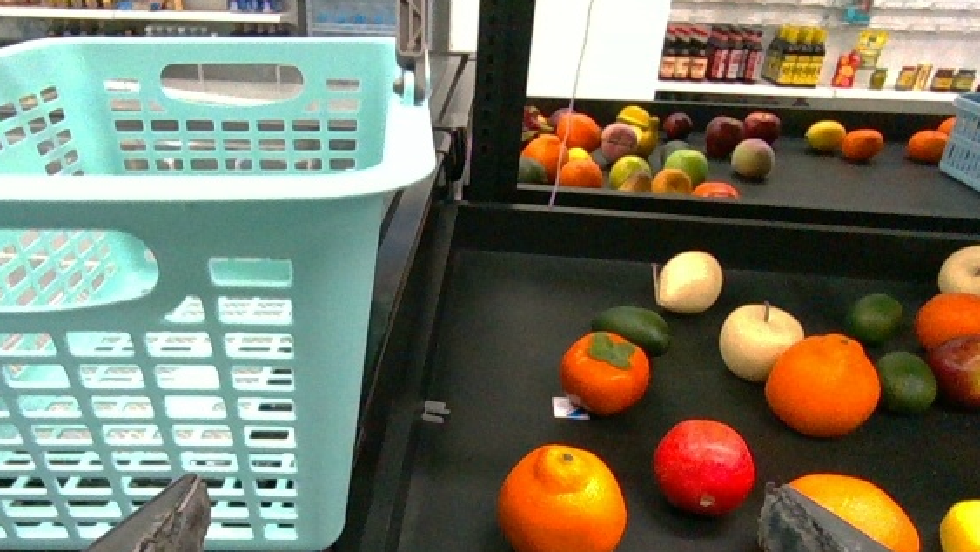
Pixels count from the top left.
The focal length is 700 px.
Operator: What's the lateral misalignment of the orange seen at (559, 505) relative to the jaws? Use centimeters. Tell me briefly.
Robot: It comes to 9 centimeters right.
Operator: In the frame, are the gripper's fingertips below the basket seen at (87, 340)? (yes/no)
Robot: Yes.
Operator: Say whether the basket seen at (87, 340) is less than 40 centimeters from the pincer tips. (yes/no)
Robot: Yes
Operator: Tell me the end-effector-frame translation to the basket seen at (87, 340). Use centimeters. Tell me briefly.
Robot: Shift 13 centimeters left, 5 centimeters down and 14 centimeters forward.
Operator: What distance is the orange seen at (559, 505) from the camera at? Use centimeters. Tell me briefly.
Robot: That's 50 centimeters.
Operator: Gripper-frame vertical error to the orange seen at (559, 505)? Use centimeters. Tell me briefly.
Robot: Shift 27 centimeters down.
